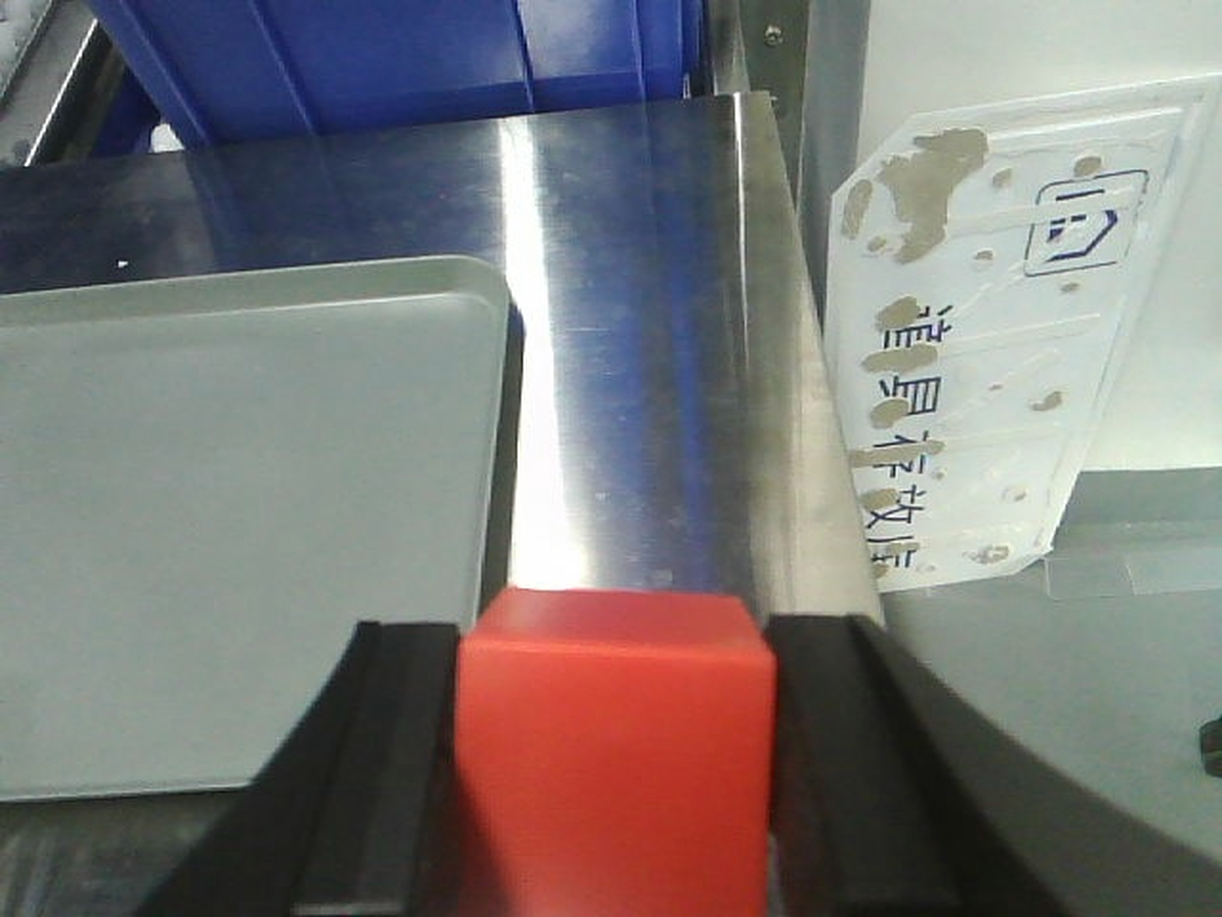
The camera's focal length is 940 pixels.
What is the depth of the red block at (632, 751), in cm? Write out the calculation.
Physical size ≈ 3.2 cm
Endpoints: (455, 751), (772, 751)
Size in pixels = 772 - 455 = 317 px
Depth = focal length * physical size / size in pixels = 940 * 3.2 / 317 = 9.5 cm
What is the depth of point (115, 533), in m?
0.367
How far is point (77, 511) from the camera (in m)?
0.377
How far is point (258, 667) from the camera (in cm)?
32.0
